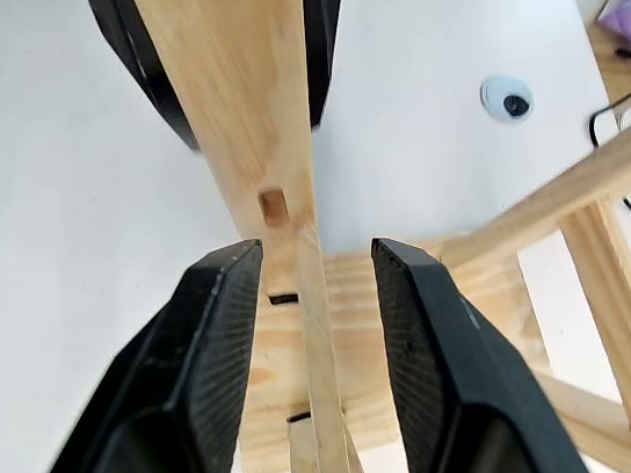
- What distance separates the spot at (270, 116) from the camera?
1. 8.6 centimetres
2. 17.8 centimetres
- 1
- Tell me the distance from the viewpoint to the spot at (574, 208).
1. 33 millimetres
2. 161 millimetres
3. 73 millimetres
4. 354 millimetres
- 2
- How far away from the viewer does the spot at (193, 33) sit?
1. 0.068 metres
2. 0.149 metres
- 1
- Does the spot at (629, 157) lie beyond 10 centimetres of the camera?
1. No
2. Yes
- 2
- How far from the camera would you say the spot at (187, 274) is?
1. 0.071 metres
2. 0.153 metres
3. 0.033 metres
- 1
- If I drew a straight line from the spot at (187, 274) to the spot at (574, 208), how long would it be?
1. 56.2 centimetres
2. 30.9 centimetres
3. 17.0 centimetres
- 3
